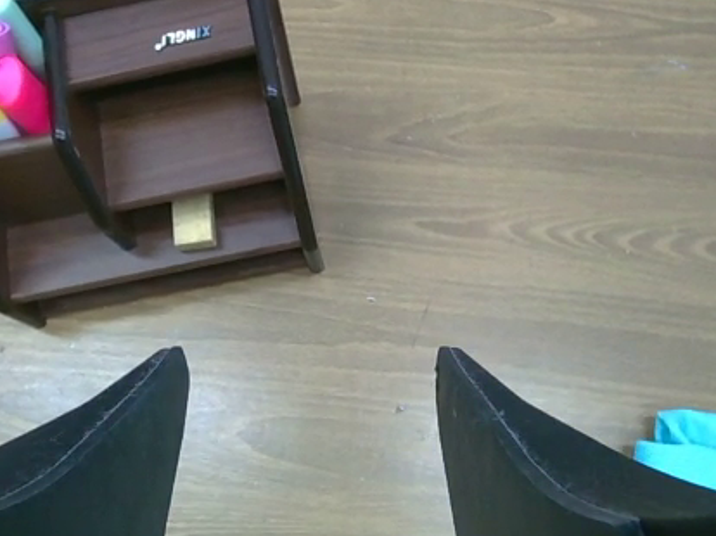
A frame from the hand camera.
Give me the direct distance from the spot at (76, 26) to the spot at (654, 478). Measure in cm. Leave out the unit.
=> 33.9
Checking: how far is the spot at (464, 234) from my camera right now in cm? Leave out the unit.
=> 42.7
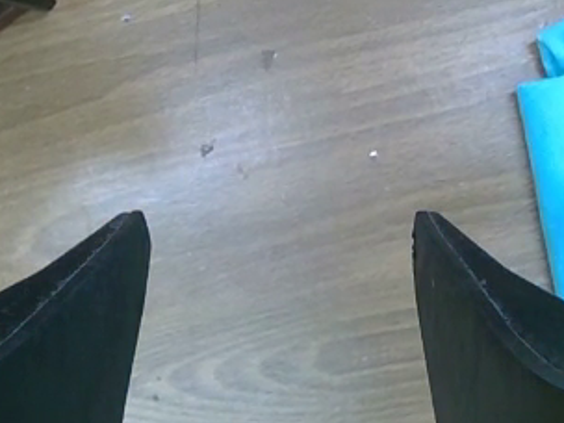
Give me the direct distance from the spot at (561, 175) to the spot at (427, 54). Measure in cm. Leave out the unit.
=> 7.0
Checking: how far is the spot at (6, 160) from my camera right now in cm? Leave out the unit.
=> 33.3
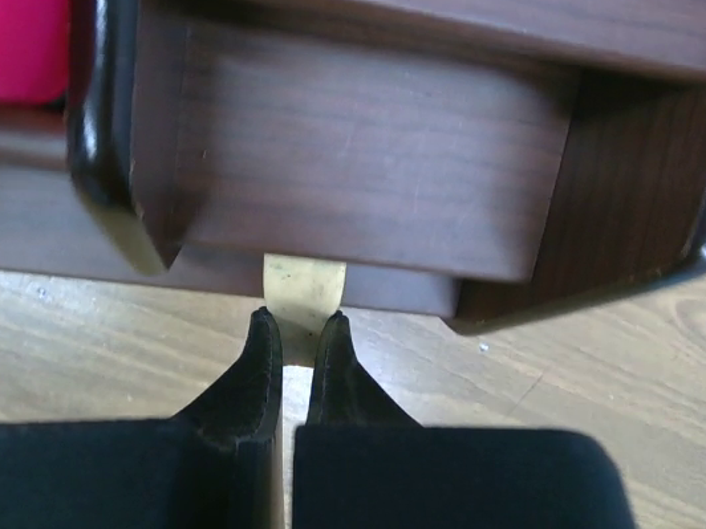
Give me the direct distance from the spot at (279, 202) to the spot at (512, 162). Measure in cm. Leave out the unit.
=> 5.7
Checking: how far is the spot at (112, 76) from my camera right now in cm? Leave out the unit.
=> 6.8
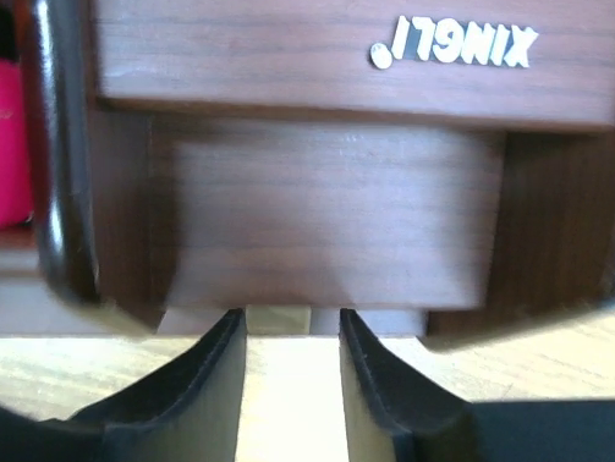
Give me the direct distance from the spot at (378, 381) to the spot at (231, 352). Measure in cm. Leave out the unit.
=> 4.5
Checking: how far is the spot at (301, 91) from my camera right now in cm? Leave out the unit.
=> 8.1
